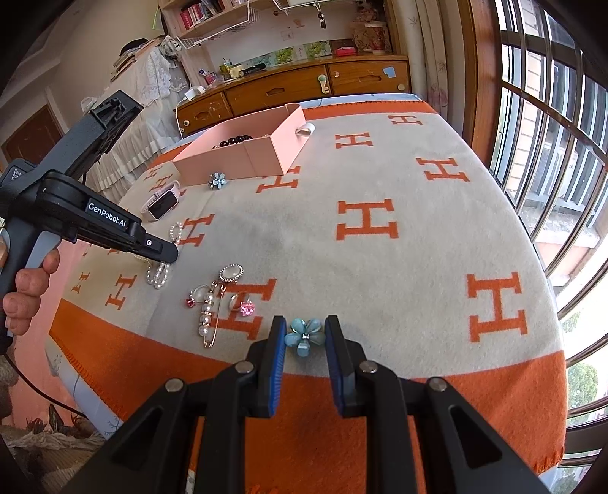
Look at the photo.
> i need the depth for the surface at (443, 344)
around 10.6 centimeters
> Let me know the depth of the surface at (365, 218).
around 17.6 centimeters
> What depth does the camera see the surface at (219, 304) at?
around 16.1 centimeters
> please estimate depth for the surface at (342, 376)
around 7.0 centimeters
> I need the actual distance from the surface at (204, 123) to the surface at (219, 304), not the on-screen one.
around 121.8 centimeters
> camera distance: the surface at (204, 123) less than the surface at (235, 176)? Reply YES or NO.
NO
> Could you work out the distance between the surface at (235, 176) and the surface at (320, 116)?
around 20.5 centimeters
